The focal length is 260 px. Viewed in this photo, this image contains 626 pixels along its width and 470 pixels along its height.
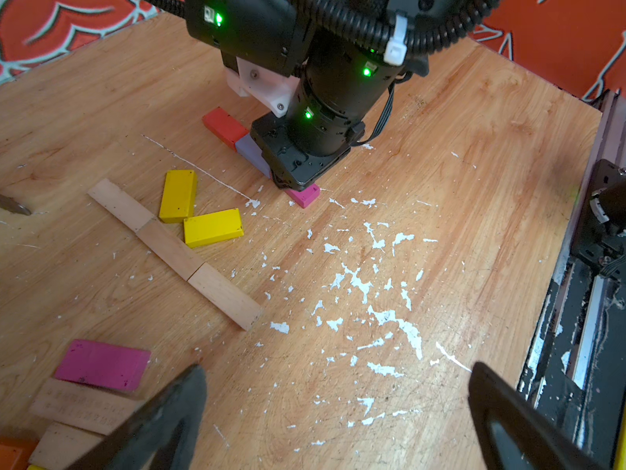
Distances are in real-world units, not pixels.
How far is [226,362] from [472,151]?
42.0 cm

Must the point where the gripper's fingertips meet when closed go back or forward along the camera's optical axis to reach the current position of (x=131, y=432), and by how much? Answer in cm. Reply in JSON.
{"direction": "back", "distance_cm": 2.5}

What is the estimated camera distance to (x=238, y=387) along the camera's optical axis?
253 mm

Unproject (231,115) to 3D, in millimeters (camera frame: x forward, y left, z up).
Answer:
(382, 114, 160)

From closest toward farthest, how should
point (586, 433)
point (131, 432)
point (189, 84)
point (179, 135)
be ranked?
point (131, 432), point (586, 433), point (179, 135), point (189, 84)

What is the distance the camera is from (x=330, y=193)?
339 mm

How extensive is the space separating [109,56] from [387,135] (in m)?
0.43

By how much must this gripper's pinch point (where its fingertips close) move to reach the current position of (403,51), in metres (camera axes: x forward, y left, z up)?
(0.047, -0.043, 0.146)

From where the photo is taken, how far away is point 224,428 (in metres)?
0.24

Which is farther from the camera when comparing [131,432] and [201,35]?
[201,35]

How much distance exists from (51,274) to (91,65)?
29.4 cm

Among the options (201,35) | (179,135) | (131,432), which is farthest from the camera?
(179,135)

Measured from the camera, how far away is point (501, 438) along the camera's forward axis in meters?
0.08

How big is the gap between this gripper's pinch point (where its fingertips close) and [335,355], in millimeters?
181

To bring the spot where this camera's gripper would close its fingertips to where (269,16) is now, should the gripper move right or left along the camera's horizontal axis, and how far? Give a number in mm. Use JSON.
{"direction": "left", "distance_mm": 34}

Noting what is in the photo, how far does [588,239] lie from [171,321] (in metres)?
0.52

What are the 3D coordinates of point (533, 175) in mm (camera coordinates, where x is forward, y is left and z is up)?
(370, -339, 86)

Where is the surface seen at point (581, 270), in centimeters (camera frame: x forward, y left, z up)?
(31.4, -35.4, -4.4)

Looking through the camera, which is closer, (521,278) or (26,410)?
(26,410)

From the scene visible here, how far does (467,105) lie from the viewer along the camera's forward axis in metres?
0.42

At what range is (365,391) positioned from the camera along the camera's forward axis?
253 mm

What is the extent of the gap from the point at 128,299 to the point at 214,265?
8.2 cm

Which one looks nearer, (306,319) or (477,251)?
(306,319)

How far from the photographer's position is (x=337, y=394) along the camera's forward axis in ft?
0.83

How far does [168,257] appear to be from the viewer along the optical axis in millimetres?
287

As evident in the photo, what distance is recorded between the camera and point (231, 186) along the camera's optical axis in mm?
336

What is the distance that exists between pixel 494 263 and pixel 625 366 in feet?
0.55
